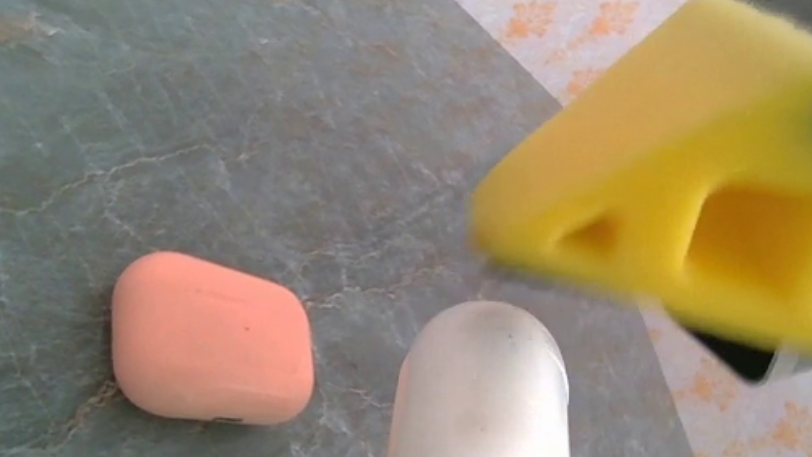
Because of the closed coral-pink case at (x=213, y=339), which side of the frame is the risky lane, left or right?
Answer: Left.
Is the closed coral-pink case at (x=213, y=339) neither right of the centre nor in the exact middle of the photo?
Answer: Yes.
